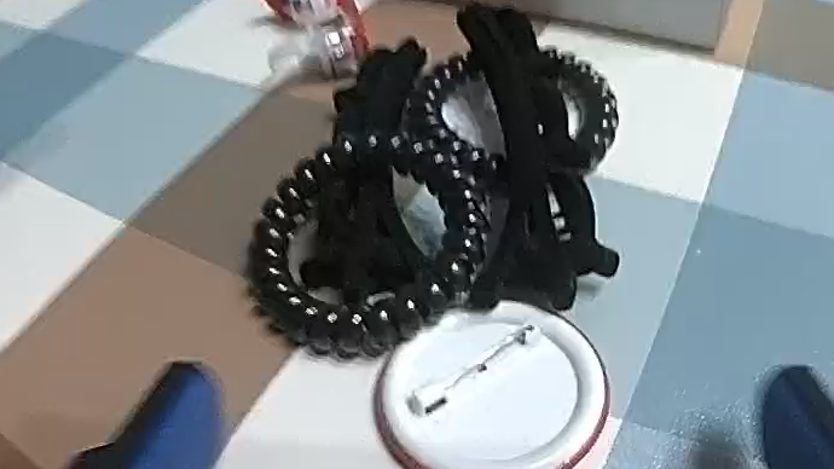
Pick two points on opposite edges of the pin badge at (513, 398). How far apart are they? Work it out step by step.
Actual size ≈ 4.3 cm
Opposite edges: (376, 421), (608, 383)
Size in the image = √((608 - 376)² + (421 - 383)²) = 235 px
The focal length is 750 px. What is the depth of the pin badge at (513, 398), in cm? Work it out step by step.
Distance = focal length × actual size / size in the image = 750 × 4.3 / 235 = 13.7 cm
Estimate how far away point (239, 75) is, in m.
0.222
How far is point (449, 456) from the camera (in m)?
0.123
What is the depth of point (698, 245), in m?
0.162
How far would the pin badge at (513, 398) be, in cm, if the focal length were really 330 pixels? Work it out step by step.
Distance = focal length × actual size / size in the image = 330 × 4.3 / 235 = 6.0 cm
